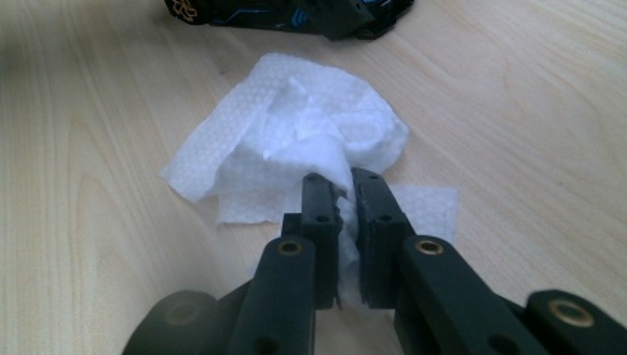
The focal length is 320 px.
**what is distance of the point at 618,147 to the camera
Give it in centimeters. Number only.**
11.2

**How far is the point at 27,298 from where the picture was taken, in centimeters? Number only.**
12.0

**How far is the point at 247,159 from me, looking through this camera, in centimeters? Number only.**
10.6

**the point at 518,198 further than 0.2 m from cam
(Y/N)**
N

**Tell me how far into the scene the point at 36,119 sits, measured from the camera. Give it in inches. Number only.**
6.8

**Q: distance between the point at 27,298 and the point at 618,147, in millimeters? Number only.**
222

